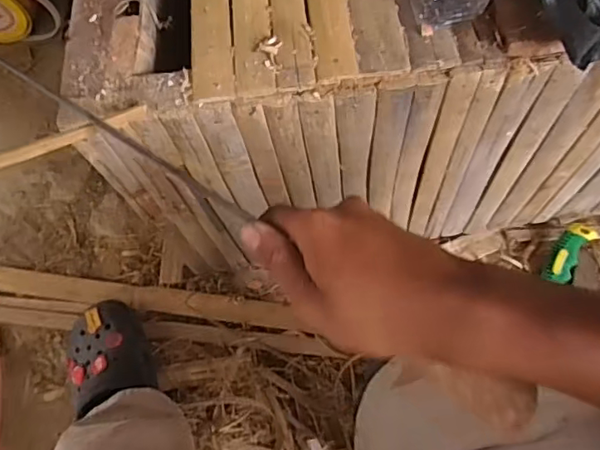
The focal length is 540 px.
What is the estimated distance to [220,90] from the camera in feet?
1.348

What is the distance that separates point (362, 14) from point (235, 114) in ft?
0.436

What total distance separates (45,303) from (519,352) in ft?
2.451

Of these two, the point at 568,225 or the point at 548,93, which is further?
the point at 568,225

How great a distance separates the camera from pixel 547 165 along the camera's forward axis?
57.7cm

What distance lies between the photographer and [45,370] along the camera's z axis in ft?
2.621

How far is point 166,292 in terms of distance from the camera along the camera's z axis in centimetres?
80.6

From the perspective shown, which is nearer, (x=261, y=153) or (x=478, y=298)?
(x=478, y=298)

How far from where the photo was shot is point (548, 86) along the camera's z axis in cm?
42.9

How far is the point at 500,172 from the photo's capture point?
0.589 meters

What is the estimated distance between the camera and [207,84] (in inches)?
16.29

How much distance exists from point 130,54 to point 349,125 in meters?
0.193

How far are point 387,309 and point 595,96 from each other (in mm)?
311

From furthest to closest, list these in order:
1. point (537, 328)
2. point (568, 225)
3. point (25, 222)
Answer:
point (25, 222) > point (568, 225) > point (537, 328)

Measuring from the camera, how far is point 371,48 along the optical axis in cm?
41.1

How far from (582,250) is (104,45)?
2.126 ft

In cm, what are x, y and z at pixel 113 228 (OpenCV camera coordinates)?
(-28.5, 0.1, 83.9)

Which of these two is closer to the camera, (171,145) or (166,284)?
(171,145)

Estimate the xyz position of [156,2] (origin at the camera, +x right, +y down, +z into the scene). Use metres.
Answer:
(-0.134, -0.208, 0.478)

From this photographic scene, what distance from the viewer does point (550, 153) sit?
21.51 inches

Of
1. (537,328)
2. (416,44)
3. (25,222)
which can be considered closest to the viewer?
(537,328)

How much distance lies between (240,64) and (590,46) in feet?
0.831

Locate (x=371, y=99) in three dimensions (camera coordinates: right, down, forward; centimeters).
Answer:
(5.7, -10.1, 41.9)
